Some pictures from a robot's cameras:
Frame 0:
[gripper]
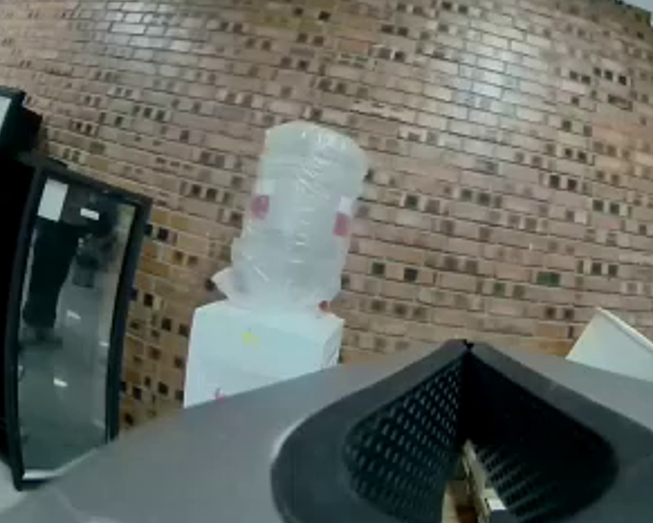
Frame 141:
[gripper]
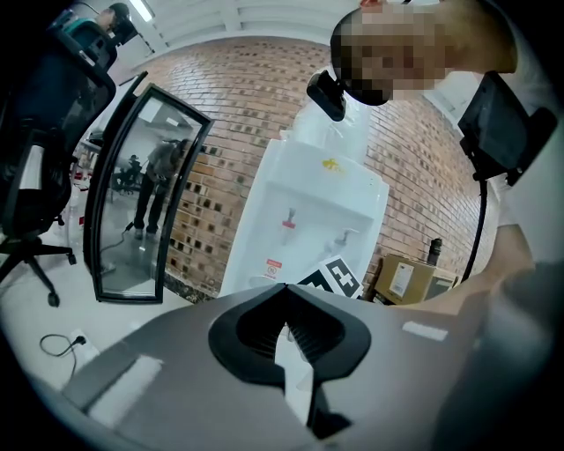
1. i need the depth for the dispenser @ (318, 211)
10.0 in
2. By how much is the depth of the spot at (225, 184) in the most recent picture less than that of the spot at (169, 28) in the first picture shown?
24.2 in
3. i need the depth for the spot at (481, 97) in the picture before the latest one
39.6 in
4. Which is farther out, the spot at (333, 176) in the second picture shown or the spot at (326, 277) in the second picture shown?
the spot at (333, 176) in the second picture shown
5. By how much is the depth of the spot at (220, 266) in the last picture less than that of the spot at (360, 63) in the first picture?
16.9 in
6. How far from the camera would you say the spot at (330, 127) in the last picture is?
12.1 in
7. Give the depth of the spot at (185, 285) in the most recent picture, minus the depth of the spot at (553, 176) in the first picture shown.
-11.3 in
